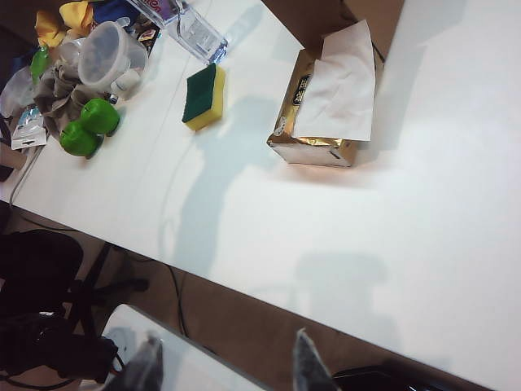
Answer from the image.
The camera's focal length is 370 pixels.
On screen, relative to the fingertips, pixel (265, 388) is lower.
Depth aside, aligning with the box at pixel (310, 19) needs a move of 0.052 meters to the right and 0.030 meters up.
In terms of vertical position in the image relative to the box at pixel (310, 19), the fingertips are further down.
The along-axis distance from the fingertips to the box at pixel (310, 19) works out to 0.405 meters.
